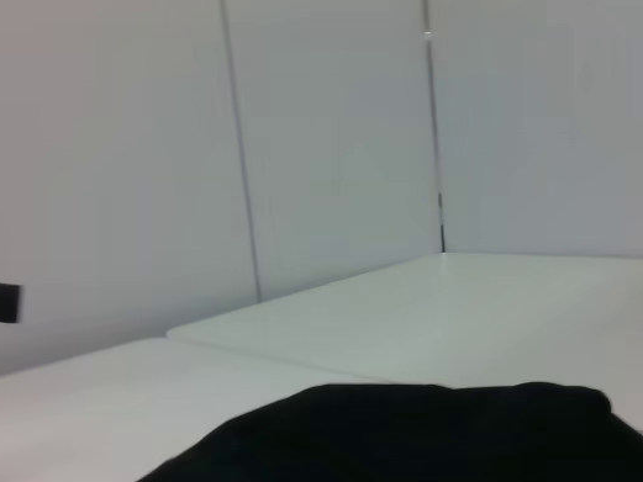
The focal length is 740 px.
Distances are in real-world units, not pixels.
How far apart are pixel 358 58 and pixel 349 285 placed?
35.7 centimetres

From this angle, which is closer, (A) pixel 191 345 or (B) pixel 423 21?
(A) pixel 191 345

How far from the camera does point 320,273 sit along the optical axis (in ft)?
3.77

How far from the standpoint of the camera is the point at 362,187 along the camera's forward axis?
1.20m

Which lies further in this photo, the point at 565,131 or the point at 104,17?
the point at 565,131

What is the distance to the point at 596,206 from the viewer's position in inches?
43.80

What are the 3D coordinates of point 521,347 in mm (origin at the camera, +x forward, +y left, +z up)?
(716, -191, -102)

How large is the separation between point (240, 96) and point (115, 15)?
0.648 ft

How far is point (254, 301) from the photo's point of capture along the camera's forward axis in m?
1.07

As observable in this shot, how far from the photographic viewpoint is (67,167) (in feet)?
2.93

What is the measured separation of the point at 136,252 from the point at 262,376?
0.33 m

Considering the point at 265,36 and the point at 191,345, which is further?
the point at 265,36

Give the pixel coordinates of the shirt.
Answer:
[409, 471]

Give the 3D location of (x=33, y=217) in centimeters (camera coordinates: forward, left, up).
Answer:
(87.2, 33.3, 2.7)

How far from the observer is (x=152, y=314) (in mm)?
974

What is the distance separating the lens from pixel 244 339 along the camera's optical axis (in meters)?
0.86

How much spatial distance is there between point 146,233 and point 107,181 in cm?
8.2

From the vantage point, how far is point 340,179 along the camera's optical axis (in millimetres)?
1165
